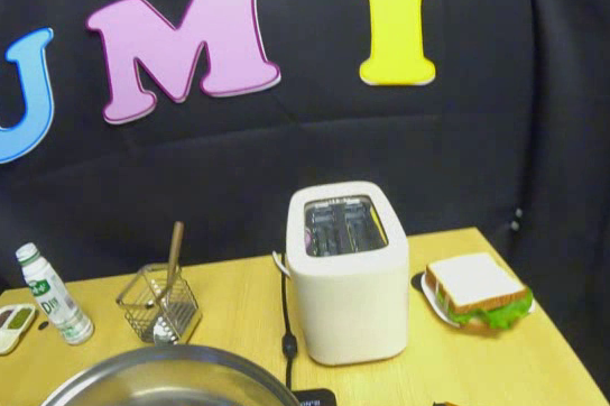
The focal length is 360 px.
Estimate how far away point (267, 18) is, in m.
0.52
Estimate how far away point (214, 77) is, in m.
0.57
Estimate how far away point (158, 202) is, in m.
0.69
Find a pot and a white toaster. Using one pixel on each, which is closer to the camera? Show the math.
Pot: pixel (177, 380), depth ≈ 29.1 cm
White toaster: pixel (347, 243), depth ≈ 36.2 cm
Comparison: 29.1 < 36.2
Closer to the camera: pot
